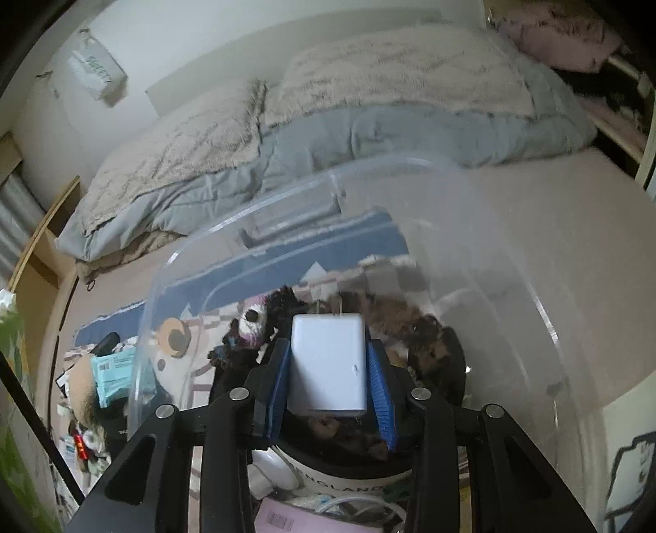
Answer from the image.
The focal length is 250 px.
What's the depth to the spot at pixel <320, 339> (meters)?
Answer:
0.108m or so.
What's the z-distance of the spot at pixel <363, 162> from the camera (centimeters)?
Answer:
It's about 16.5cm away.
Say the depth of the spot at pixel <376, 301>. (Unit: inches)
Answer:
About 8.9in.
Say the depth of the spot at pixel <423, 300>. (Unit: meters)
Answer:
I'd estimate 0.302m.
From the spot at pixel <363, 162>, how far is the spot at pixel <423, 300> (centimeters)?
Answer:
About 19.7cm.
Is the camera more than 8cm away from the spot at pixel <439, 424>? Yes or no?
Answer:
no
